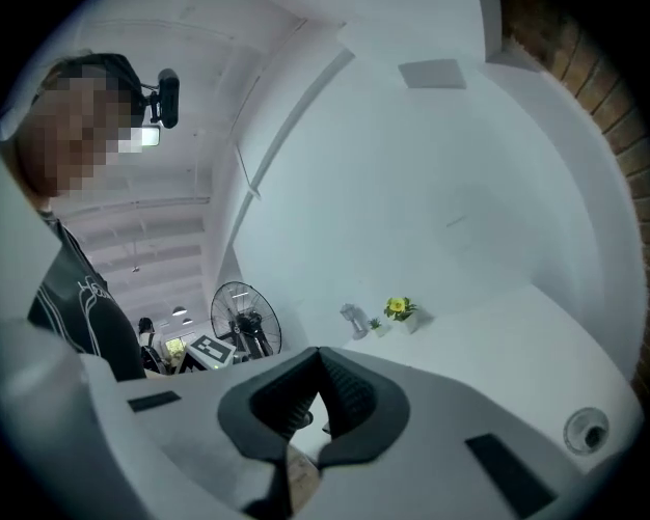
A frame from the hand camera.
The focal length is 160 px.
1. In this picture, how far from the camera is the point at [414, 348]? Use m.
Around 0.417 metres.
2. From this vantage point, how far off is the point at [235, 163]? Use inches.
Around 55.5 inches.
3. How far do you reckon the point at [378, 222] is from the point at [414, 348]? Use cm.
Around 49.2 centimetres.
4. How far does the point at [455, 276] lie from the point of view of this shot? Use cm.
Around 46.6 centimetres.
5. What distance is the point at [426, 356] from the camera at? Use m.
Around 0.349 metres.
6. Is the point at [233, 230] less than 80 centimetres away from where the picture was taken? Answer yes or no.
No.
